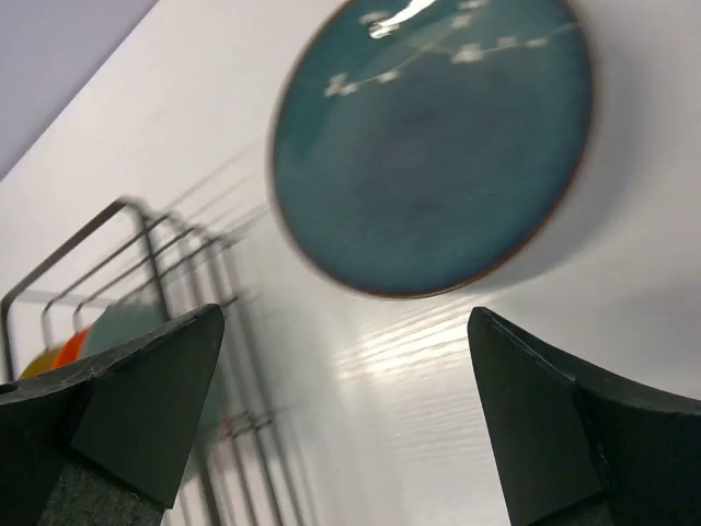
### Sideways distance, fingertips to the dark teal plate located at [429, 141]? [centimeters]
4.9 centimeters to the right.

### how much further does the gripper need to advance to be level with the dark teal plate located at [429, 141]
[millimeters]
About 152 millimeters.

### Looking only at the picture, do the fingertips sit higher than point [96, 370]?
Yes.

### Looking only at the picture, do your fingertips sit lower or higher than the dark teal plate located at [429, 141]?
Lower.

